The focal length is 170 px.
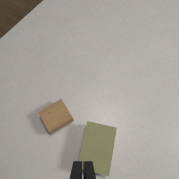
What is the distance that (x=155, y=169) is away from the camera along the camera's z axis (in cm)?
26.8

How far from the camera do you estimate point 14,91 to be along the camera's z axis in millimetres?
316

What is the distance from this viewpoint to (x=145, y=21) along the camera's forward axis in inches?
15.00

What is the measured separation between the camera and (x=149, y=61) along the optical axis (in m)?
0.342

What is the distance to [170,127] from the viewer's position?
0.293 m

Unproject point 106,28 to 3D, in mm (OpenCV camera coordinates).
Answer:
(36, -134, 373)

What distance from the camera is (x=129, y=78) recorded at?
32.8cm

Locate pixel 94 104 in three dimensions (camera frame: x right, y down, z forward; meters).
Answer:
(0.009, 0.028, 0.307)

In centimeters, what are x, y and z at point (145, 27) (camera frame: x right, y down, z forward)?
(12.3, -13.7, 37.5)

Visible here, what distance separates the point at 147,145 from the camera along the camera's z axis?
28.1cm

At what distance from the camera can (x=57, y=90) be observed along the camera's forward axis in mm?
317

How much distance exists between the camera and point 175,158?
0.275m

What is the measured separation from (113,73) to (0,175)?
262mm
